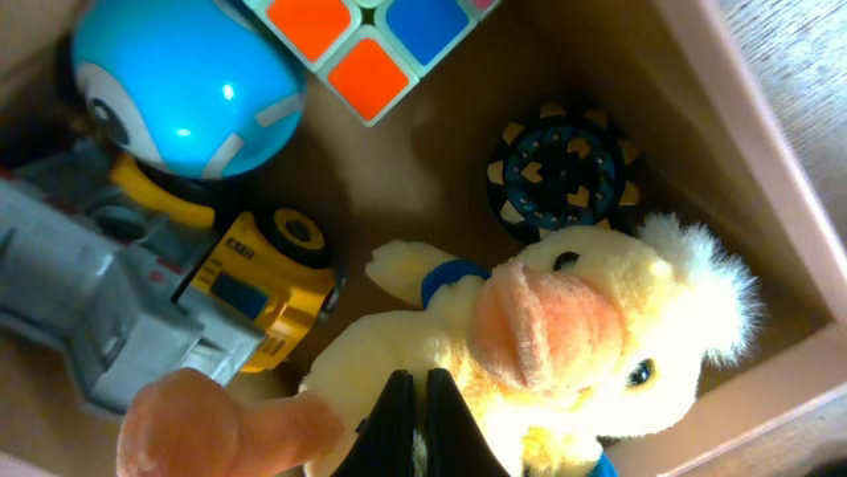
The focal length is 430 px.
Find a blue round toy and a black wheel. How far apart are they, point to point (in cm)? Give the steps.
Blue round toy: pixel (192, 88), depth ≈ 10.6 cm
Black wheel: pixel (293, 232), depth ≈ 16.0 cm
Gap across the image ≈ 3.6 cm
Depth gap = 16.0 − 10.6 = 5.4 cm
Straight-line distance = √(gap across the image² + depth gap²) = √(3.6² + 5.4²) = 6.5 cm
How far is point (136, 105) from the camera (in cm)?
10.6
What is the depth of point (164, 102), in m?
0.106
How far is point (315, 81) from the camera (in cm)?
15.6
